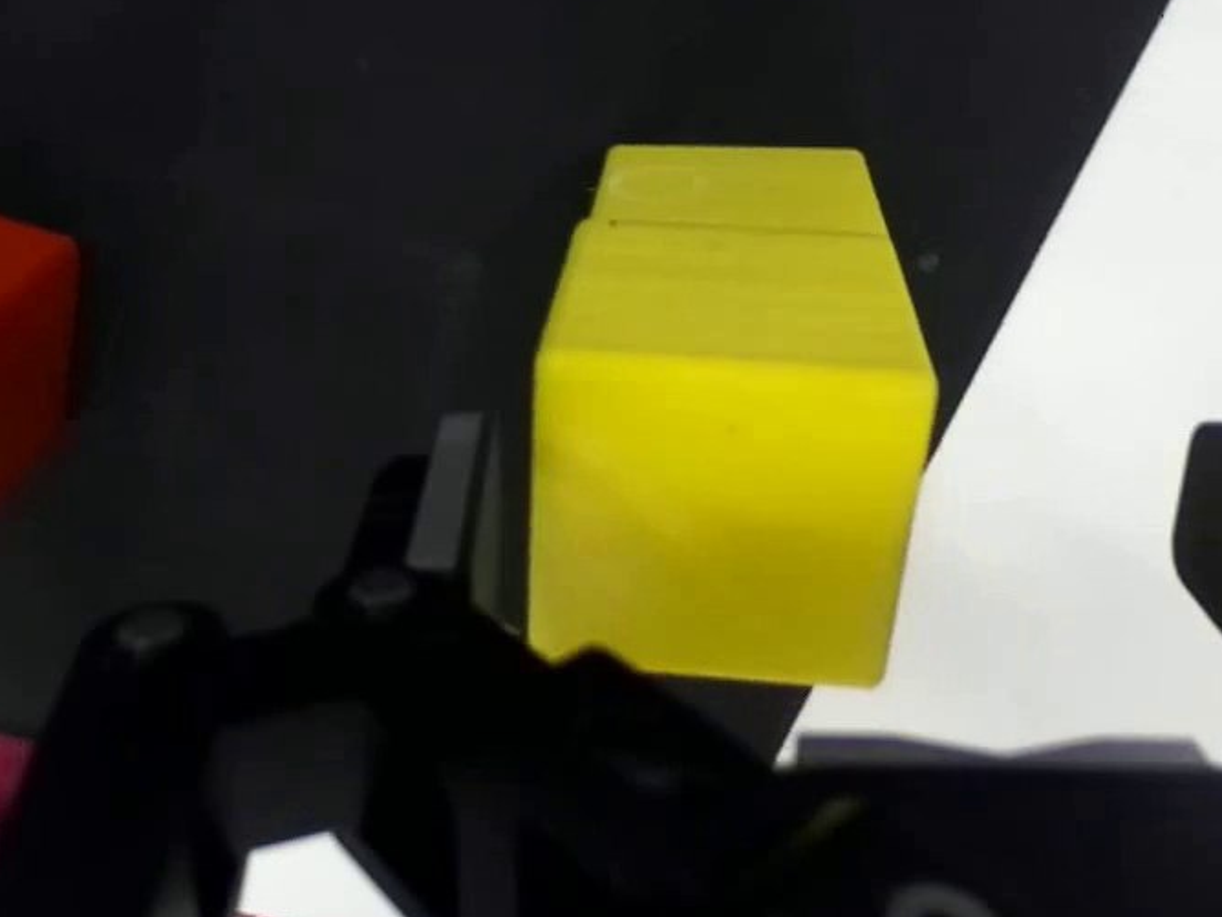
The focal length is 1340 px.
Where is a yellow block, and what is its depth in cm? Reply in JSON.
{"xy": [732, 368], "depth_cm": 16.7}
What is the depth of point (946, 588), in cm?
31.4
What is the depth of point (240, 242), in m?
0.288
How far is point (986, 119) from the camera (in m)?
0.262
